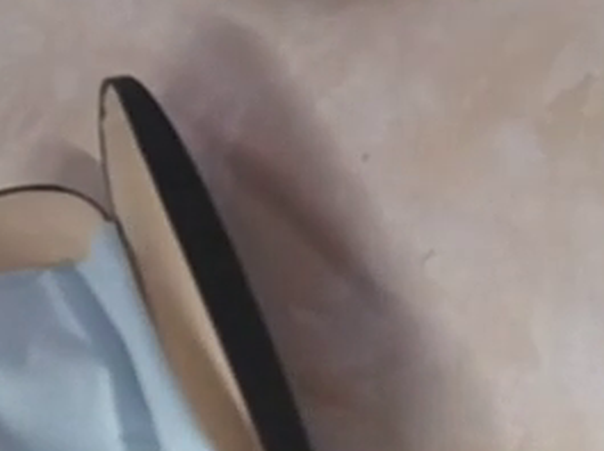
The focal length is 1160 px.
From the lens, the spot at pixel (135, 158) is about 31.3 cm away.
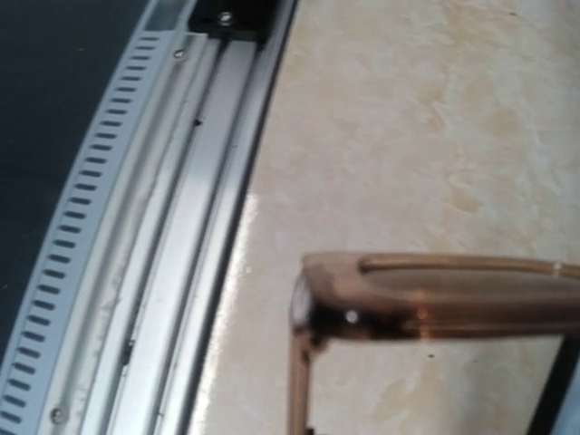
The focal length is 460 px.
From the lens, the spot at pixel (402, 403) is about 24.4 cm away.
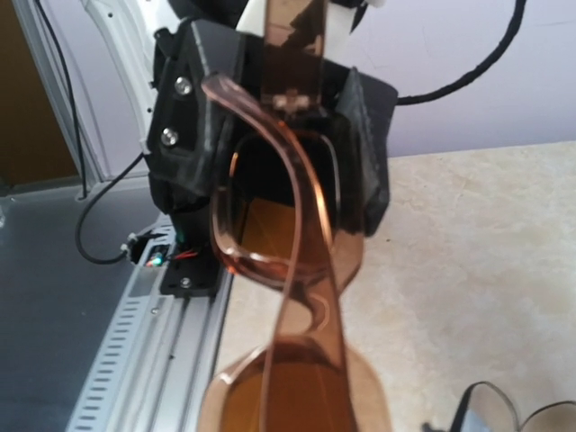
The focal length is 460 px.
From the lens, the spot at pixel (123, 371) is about 43.0 cm away.
